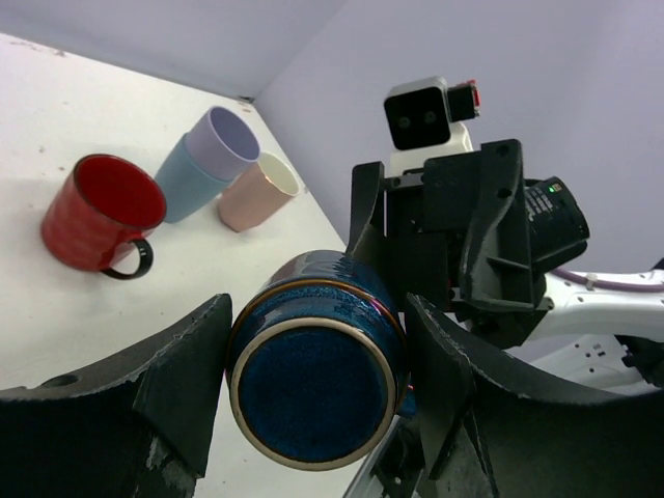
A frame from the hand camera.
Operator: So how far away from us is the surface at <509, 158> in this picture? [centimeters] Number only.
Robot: 22.5
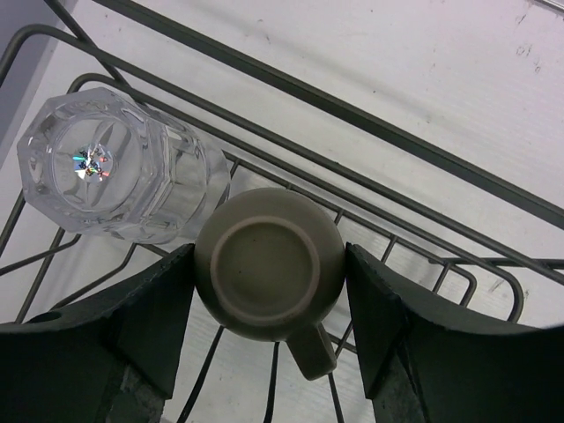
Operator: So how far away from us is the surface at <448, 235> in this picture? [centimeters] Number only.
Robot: 19.5
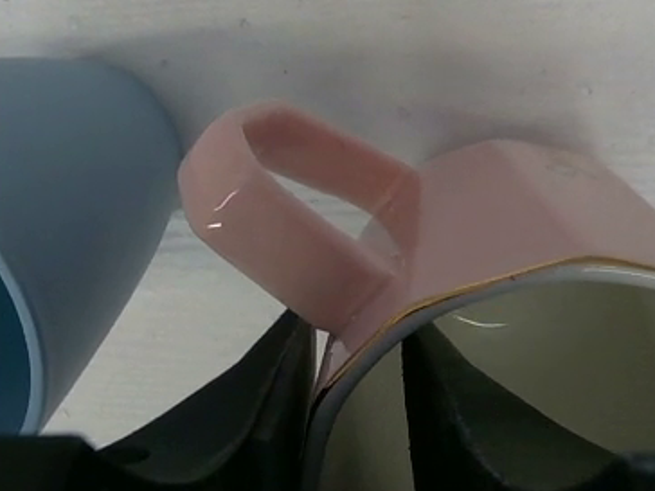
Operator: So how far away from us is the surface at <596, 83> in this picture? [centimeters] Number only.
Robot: 18.6
